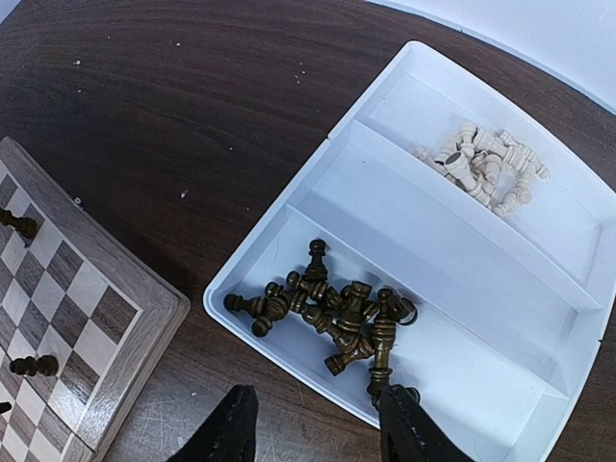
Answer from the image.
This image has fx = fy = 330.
| the dark pawn at 45,366 alignment move from the tool axis (cm; positive means left and up) | (19.8, -7.4) |
| the checkered board at 63,310 forward offset from the jaw tips along the approach axis (cm) | 8.7 |
| remaining stroke from fingertips to the white tray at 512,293 (cm) | 12.3 |
| estimated depth of the dark pawn at 45,366 (cm) | 16.9 |
| the white tray lateral displacement from the jaws (cm; use signs: + is left) | -15.7 |
